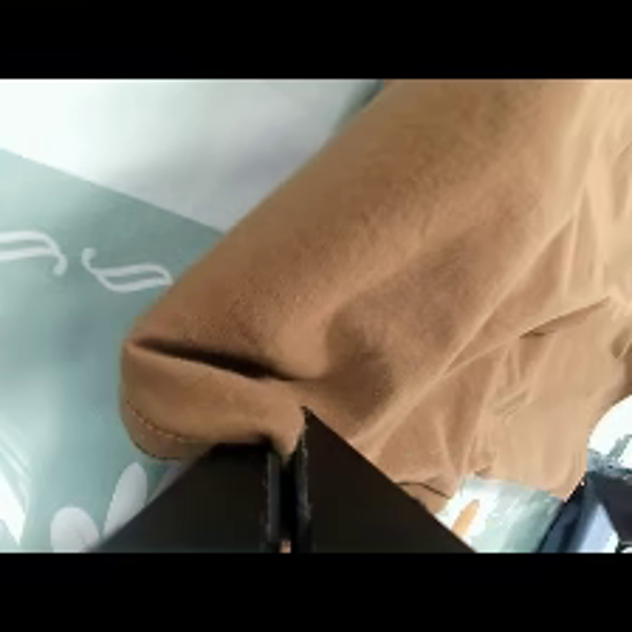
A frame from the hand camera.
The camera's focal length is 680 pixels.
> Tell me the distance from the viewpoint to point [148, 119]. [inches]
6.4
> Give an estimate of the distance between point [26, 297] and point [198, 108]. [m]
0.063
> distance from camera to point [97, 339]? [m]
0.179
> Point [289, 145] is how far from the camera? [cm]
20.0
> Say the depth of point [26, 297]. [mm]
159
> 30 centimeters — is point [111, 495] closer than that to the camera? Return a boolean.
True
